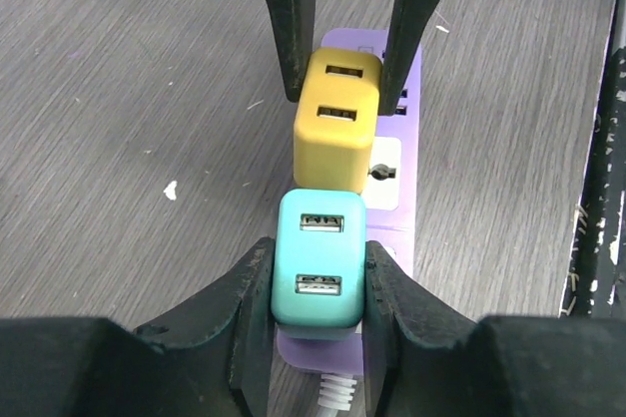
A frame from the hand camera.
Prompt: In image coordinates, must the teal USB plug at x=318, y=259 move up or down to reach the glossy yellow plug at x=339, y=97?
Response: up

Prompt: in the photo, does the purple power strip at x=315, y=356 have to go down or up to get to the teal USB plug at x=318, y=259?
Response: up

